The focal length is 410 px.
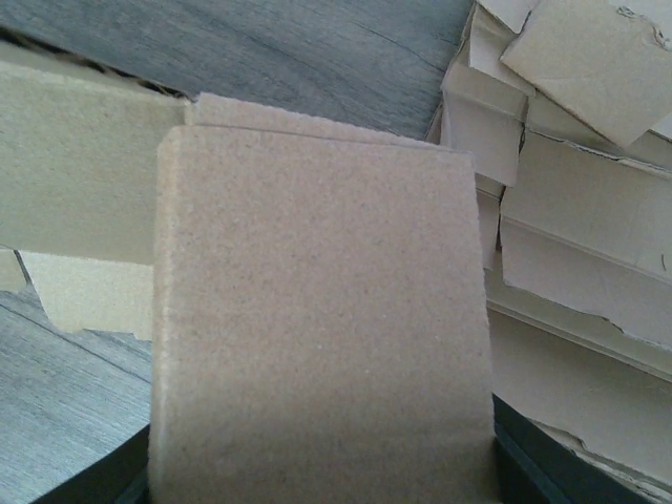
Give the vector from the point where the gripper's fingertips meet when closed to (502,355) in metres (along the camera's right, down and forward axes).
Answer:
(0.087, 0.020, 0.120)

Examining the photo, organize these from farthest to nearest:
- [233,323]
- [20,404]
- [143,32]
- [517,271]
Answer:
[143,32] > [20,404] > [517,271] > [233,323]

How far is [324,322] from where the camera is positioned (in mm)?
61

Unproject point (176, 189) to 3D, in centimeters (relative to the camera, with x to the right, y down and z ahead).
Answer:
(-2.2, -0.9, 5.8)

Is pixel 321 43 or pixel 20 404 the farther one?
pixel 321 43

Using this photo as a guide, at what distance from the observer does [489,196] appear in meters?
0.249

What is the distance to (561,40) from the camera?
0.215 metres

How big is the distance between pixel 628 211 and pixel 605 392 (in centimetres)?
10.9

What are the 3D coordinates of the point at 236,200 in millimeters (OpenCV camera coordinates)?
(-14, -8, 61)

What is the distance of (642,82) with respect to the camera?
211 millimetres

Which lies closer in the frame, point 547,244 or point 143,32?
point 547,244

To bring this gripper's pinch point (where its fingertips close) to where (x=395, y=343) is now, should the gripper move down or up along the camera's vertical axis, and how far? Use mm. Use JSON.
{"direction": "up", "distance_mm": 20}

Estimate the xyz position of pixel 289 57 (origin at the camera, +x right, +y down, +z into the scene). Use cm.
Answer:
(-3.0, -13.1, 27.5)

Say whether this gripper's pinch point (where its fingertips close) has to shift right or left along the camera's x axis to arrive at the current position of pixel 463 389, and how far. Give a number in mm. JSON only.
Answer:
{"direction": "right", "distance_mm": 19}

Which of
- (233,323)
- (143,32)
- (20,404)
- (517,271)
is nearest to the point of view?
(233,323)

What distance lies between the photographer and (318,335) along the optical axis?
61mm

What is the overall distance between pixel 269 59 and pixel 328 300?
25.6 centimetres

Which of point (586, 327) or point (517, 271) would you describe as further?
point (586, 327)

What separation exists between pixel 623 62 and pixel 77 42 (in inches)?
13.09

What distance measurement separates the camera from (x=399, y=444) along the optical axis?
61 millimetres

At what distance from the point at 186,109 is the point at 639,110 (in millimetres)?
250

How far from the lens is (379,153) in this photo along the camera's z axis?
6.9 centimetres

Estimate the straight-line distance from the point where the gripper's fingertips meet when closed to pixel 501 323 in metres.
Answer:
0.164

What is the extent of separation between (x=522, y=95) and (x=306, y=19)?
153mm

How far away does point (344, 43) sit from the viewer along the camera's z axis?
10.93 inches

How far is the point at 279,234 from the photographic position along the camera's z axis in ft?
0.203
